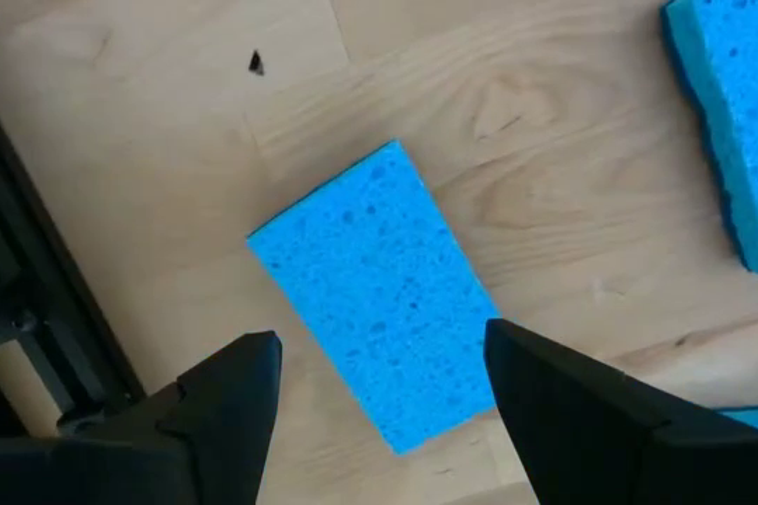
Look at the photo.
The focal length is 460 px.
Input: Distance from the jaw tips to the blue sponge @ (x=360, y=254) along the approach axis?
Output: around 5.5 centimeters
